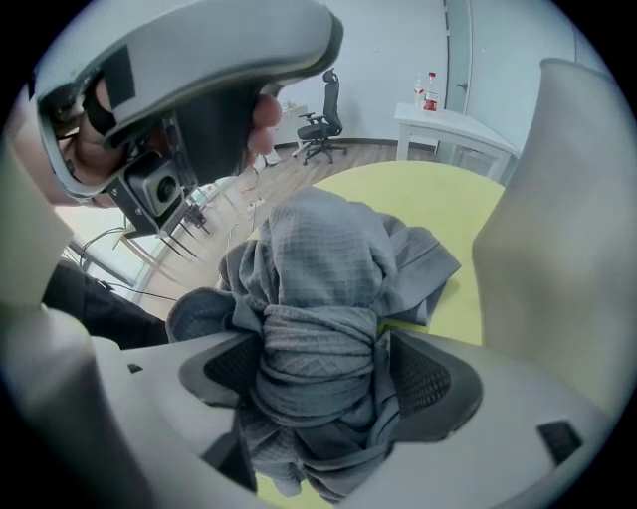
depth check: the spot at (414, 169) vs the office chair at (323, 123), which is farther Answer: The office chair at (323, 123).
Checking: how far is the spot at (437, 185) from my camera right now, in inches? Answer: 10.3 inches.
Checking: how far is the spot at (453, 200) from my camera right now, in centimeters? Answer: 23.3 centimeters.
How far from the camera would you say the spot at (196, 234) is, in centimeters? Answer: 170.6 centimeters.
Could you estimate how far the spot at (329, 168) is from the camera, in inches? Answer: 70.6 inches.
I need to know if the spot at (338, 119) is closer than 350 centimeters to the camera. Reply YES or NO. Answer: YES.
